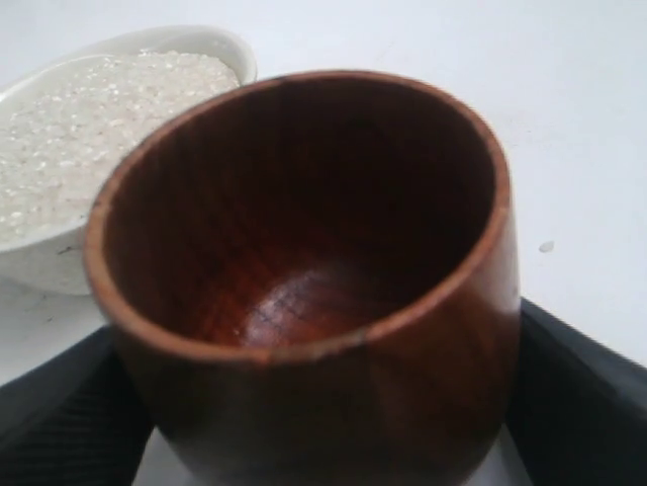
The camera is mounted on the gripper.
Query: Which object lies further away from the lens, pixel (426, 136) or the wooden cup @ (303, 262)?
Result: The wooden cup @ (303, 262)
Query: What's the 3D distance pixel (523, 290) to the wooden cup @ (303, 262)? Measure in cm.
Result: About 6.9 centimetres
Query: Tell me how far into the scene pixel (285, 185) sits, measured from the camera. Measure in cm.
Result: About 11.7 centimetres
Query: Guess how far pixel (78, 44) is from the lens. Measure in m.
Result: About 0.376 metres
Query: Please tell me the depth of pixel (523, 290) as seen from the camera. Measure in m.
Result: About 0.149 metres
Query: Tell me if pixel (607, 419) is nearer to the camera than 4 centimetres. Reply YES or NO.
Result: NO
